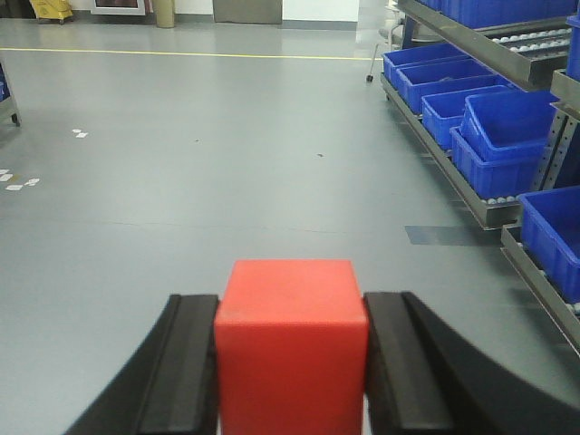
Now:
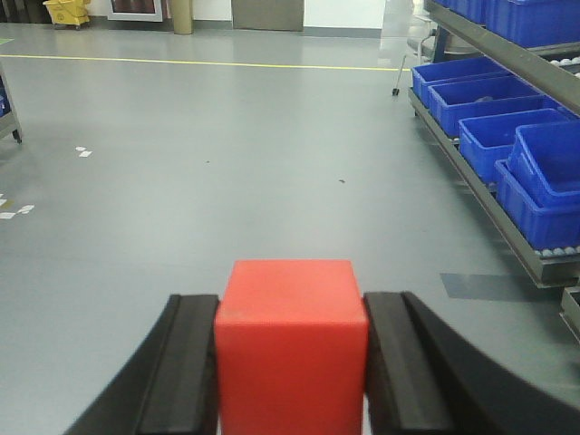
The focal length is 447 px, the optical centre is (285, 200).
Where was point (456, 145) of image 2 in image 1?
[420, 120]
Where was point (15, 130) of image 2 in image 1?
[14, 115]
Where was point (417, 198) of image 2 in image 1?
[387, 167]
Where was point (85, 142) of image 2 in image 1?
[80, 125]
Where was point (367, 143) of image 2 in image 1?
[343, 123]
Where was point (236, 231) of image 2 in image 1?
[226, 197]
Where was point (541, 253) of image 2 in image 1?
[487, 201]
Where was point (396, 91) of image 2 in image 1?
[370, 77]
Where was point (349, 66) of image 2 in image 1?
[326, 56]
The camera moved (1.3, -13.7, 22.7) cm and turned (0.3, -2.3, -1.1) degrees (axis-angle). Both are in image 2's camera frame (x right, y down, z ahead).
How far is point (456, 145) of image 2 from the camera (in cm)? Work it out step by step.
In image 1: (420, 120)
Lens distortion: small
With the camera's turn undone = (420, 120) rotated by (-0.3, 2.3, 1.1) degrees = (441, 124)
Parallax in y = 124 - 145 = -21 px
Pixels from centre = 124 - 200 = -76 px
Depth = (focal length * move down - pixels from centre * move ahead) / parallax = (447 * (-13.7) - (-76) * 22.7) / (-21) = (-6123.9 - (-1725.2)) / (-21) = -4398.7 / (-21) = 209.5 cm
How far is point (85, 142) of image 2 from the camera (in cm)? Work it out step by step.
In image 1: (80, 125)
Lens distortion: small
With the camera's turn undone = (80, 125) rotated by (-0.3, 2.3, 1.1) degrees = (103, 125)
Parallax in x = 103 - 85 = 18 px
Pixels from centre = 103 - 285 = -182 px
Depth = (focal length * move right - pixels from centre * move ahead) / parallax = (447 * 1.3 - (-182) * 22.7) / 18 = (581.1 - (-4131.4)) / 18 = 4712.5 / 18 = 261.8 cm
